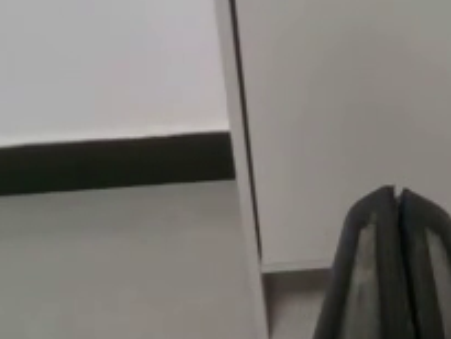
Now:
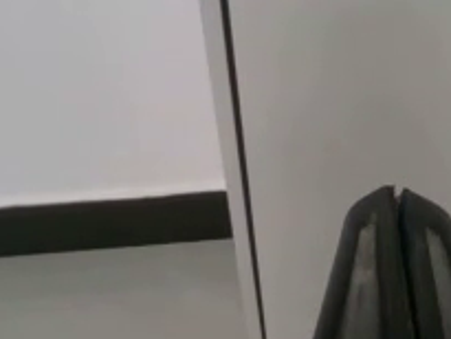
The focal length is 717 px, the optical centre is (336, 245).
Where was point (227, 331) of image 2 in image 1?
[227, 257]
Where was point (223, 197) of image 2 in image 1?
[227, 144]
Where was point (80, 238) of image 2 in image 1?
[91, 177]
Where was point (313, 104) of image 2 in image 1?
[301, 4]
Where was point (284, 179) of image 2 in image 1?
[277, 75]
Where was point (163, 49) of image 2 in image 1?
out of view
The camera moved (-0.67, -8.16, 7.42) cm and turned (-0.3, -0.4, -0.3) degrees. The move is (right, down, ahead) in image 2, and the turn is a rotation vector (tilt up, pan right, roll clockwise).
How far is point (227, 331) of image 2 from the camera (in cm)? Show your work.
Match in image 1: (227, 257)
Lens distortion: small
Corrected for the turn = (227, 257) rotated by (0.3, 0.4, 0.3) degrees = (232, 253)
Parallax in y = 253 - 331 = -78 px
Pixels from centre = 253 - 245 = 8 px
Depth = (focal length * move down - pixels from centre * move ahead) / parallax = (717 * (-8.16) - 8 * 7.42) / (-78) = (-5850.72 - 59.36) / (-78) = -5910.08 / (-78) = 75.8 cm
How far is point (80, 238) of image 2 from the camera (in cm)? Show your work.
Match in image 1: (91, 177)
Lens distortion: small
Corrected for the turn = (91, 177) rotated by (0.3, 0.4, 0.3) degrees = (97, 172)
Parallax in y = 172 - 238 = -66 px
Pixels from centre = 172 - 245 = -73 px
Depth = (focal length * move down - pixels from centre * move ahead) / parallax = (717 * (-8.16) - (-73) * 7.42) / (-66) = (-5850.72 - (-541.66)) / (-66) = -5309.06 / (-66) = 80.4 cm
